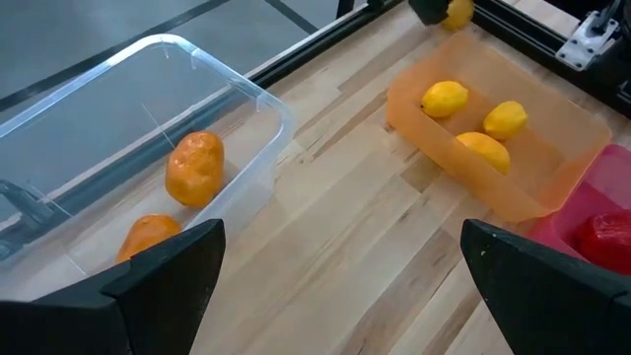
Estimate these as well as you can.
**Question:** If the image were wrongly displayed as its mirror image, which way would one look from the yellow lemon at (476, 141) to find the bright red pepper at (603, 235), left or right?
Options: left | right
**Answer:** left

**Question:** After mirroring the image left-to-right, is the yellow lemon on the left or right side?
Options: right | left
**Answer:** left

**Question:** Which side of the photo, bottom or top, should a crop start from so that the yellow lemon disappears before the bright red pepper at (603, 235)?
Options: top | bottom
**Answer:** top

